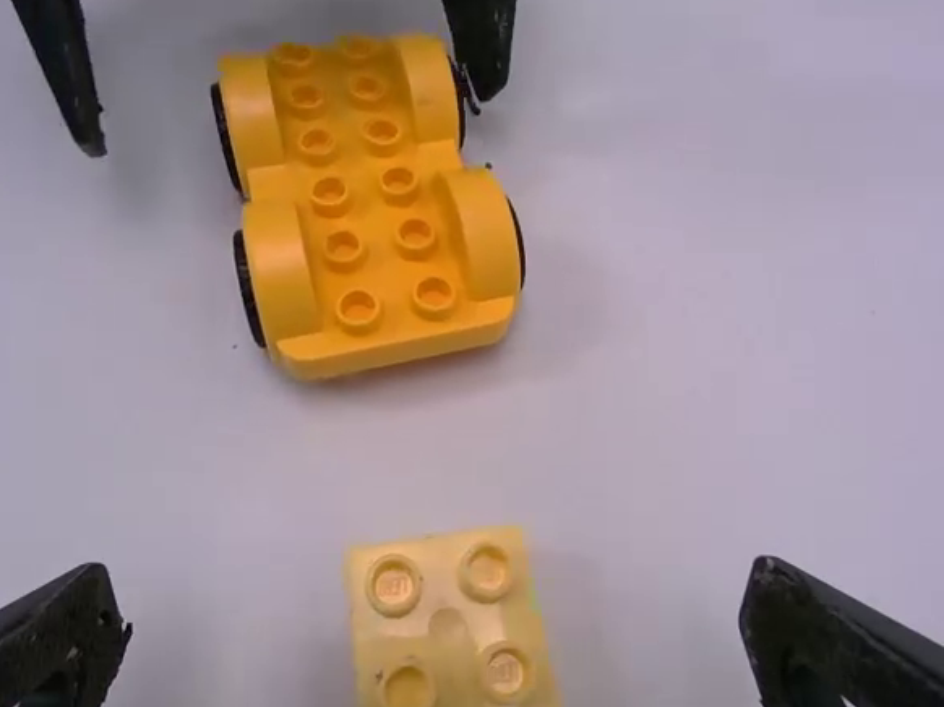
gripper cam: up or down to line up with the small pale-yellow block at pixel column 454, row 646?
A: up B: down
B
